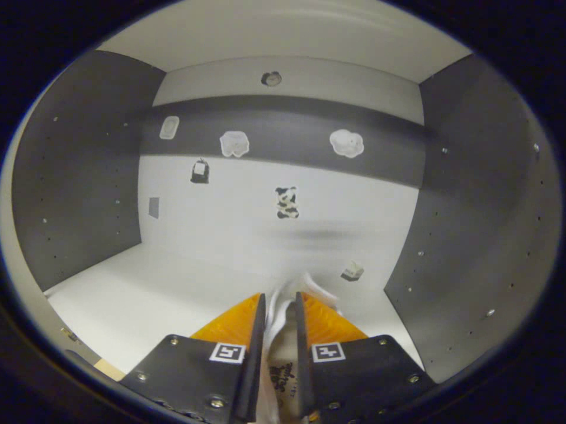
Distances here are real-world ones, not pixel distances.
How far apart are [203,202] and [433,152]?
0.361 metres

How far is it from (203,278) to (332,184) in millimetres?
256

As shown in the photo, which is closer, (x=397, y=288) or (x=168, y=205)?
(x=397, y=288)

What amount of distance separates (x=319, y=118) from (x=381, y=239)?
0.222 metres

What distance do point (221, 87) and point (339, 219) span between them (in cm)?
30.2

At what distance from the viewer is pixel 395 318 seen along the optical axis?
200 millimetres

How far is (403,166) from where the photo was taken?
227 mm

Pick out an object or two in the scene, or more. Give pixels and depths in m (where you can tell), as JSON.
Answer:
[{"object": "shoe", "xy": [280, 330]}, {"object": "shelf", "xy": [150, 290], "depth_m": 0.202}]

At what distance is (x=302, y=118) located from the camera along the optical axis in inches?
9.10

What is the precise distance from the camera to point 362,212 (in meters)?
0.252

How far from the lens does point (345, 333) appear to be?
82mm

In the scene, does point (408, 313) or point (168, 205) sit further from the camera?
point (168, 205)

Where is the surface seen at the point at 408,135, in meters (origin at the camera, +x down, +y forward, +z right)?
(-0.129, 0.213, 0.185)

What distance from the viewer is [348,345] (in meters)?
0.063

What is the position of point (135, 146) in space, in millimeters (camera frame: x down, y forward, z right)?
(-142, 255, -277)

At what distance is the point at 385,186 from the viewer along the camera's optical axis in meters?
0.239

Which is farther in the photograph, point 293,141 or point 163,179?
point 163,179

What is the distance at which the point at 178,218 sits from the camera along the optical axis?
0.294 m
